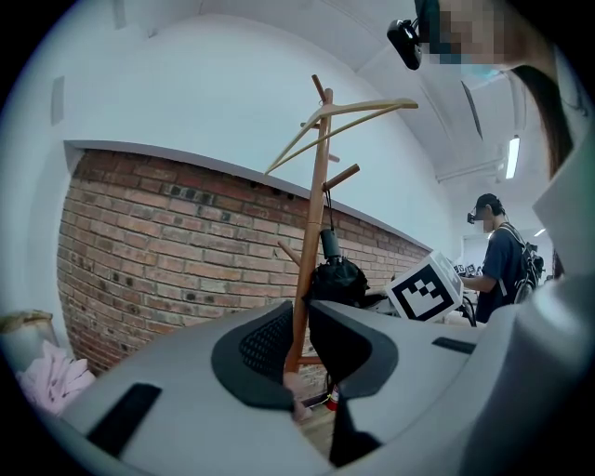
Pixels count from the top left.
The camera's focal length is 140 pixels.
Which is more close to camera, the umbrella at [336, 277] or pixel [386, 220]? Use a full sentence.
Checking the umbrella at [336, 277] against pixel [386, 220], the one with less depth is the umbrella at [336, 277].

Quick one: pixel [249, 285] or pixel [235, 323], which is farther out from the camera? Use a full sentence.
Ranking pixel [235, 323] and pixel [249, 285] by depth, the farther comes out as pixel [249, 285].

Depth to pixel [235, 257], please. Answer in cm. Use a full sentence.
The z-distance from the camera to pixel [235, 257] is 55.8 centimetres.

